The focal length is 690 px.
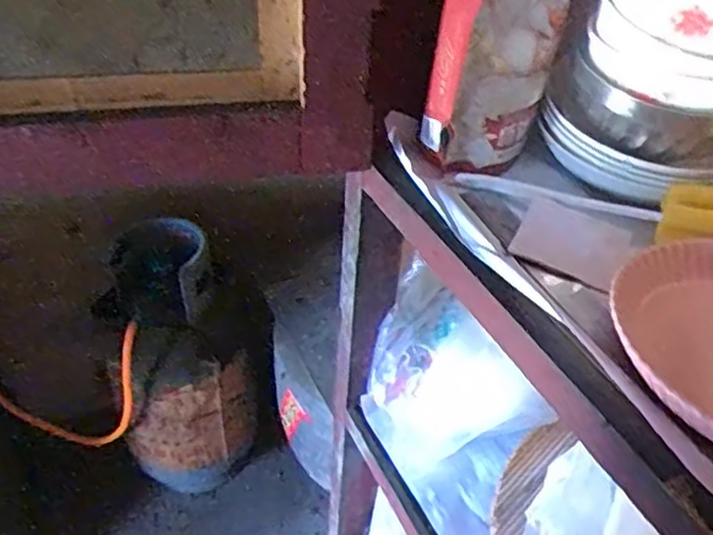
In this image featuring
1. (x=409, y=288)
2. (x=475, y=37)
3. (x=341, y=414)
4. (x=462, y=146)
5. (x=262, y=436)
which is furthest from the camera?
(x=262, y=436)

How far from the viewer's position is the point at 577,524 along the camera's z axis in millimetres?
563

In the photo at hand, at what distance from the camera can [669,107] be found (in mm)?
475

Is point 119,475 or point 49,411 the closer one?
point 49,411

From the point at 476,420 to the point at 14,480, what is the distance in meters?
1.486

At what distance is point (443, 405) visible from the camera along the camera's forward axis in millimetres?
725

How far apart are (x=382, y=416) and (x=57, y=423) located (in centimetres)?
108.9

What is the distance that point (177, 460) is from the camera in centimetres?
167.8

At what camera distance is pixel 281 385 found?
53.59 inches

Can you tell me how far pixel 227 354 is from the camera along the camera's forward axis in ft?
5.021

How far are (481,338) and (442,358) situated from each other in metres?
0.047

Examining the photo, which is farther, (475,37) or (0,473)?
(0,473)

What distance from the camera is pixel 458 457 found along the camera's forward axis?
734mm

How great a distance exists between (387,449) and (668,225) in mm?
390

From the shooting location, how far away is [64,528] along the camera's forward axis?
1806 millimetres

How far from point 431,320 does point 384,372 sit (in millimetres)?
76

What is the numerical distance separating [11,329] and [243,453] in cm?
61.2

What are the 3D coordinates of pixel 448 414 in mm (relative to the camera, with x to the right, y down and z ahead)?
(97, 155, 725)

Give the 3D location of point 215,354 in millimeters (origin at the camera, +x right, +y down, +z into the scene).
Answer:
(-312, 192, 1524)

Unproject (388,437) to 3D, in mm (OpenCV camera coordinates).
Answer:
(35, 187, 756)

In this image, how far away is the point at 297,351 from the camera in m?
1.395

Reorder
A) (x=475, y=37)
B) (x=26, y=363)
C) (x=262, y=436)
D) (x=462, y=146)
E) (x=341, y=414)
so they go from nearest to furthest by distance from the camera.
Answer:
1. (x=475, y=37)
2. (x=462, y=146)
3. (x=341, y=414)
4. (x=26, y=363)
5. (x=262, y=436)

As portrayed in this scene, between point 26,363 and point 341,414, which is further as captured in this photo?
point 26,363
